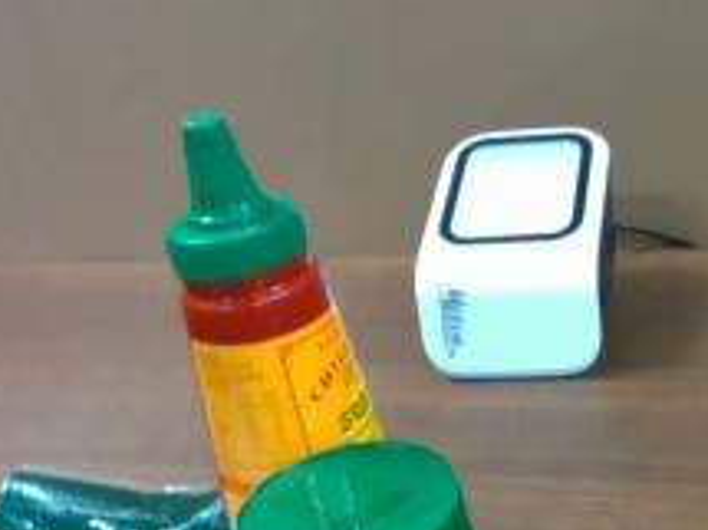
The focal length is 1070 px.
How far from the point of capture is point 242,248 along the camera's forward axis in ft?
1.071

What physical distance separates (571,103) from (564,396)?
0.193 m

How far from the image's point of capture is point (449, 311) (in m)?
0.518

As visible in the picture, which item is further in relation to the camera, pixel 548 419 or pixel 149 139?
pixel 149 139

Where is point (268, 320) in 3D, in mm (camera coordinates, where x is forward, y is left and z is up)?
(333, 24, -17)

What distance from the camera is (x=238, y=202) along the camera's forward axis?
332 millimetres

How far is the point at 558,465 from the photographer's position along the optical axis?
1.459ft

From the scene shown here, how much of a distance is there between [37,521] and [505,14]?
1.152 ft

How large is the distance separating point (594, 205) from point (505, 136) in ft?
0.263

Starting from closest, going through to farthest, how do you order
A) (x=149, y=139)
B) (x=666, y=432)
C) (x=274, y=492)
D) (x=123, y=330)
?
(x=274, y=492), (x=666, y=432), (x=123, y=330), (x=149, y=139)

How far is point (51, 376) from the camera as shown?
2.096ft

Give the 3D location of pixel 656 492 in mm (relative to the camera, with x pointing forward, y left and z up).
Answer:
(411, -121, -91)

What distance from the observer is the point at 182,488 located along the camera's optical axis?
47.3 centimetres

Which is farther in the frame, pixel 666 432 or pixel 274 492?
pixel 666 432

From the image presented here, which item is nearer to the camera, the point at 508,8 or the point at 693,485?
the point at 693,485

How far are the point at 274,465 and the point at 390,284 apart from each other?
0.319 meters

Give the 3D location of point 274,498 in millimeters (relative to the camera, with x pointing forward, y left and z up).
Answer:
(316, 22, -67)

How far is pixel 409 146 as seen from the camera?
662mm

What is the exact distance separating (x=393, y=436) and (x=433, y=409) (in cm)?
2.6

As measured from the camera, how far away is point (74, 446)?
558 millimetres

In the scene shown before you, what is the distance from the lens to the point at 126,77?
28.41 inches

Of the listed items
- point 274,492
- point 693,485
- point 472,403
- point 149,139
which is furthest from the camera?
point 149,139
